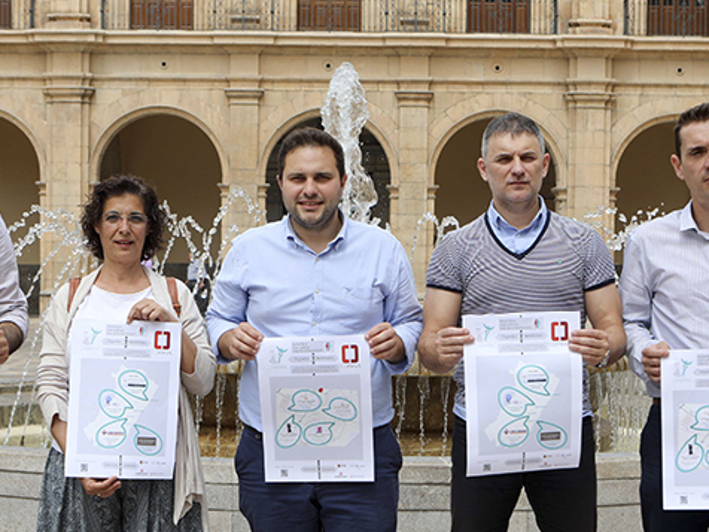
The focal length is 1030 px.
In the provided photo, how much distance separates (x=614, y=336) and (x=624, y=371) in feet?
18.5

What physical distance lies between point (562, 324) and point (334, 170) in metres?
0.90

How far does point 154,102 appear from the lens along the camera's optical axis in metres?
22.8

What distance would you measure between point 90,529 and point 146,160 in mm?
25318

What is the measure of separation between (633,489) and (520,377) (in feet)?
6.99

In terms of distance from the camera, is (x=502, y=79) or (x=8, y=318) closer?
(x=8, y=318)

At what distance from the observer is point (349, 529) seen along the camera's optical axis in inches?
135

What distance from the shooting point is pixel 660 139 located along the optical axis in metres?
27.6

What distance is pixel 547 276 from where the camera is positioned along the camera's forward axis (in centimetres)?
352

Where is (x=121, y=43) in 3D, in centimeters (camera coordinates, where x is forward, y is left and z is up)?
(2248, 514, 490)

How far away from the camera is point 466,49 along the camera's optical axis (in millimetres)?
22942

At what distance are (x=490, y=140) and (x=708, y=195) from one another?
0.77 m

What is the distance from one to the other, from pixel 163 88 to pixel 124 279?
65.5 feet

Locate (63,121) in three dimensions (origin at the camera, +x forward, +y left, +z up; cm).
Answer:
(2249, 643, 319)

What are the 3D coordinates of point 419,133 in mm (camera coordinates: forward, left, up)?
(22895, -1431, 2937)

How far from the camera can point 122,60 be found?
22.7 meters

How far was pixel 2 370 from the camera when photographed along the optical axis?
12756 mm

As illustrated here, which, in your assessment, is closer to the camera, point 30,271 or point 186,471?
point 186,471

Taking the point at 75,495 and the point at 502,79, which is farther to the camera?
the point at 502,79

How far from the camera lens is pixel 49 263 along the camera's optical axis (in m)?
22.0

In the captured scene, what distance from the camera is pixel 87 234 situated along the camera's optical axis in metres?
3.62
